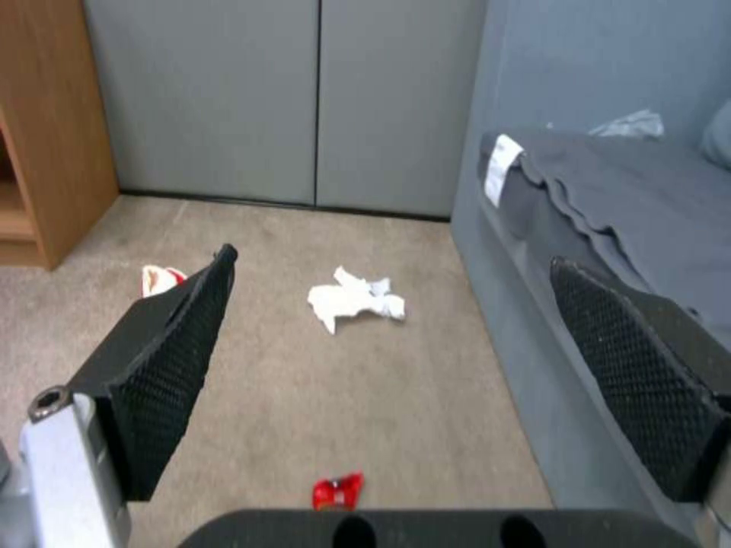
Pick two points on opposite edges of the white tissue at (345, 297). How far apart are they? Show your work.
True size ≈ 18.1 cm
Edges: (311, 305), (389, 289)
Apparent size = sqrt((389 - 311)^2 + (305 - 289)^2) = 80 px
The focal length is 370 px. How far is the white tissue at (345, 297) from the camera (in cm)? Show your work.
Distance from the camera = focal length * true size / apparent size = 370 * 18.1 / 80 = 83.7 cm
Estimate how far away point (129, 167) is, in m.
1.03
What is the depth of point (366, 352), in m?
0.71
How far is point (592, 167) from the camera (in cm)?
59.2
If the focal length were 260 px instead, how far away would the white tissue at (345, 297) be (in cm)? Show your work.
Distance from the camera = focal length * true size / apparent size = 260 * 18.1 / 80 = 58.8 cm
